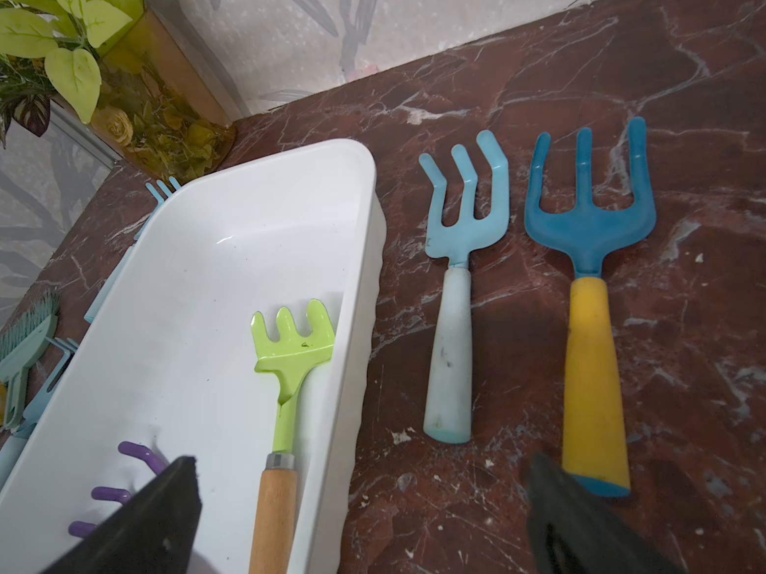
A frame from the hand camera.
Prompt: whats the distance gripper tips -> the wooden handle at (x=272, y=538)
A. 136 millimeters B. 73 millimeters
Response: A.

Prompt: whats the distance gripper tips -> the light blue hand rake at (x=473, y=234)
A. 726 millimeters B. 296 millimeters C. 463 millimeters D. 189 millimeters
Response: D.

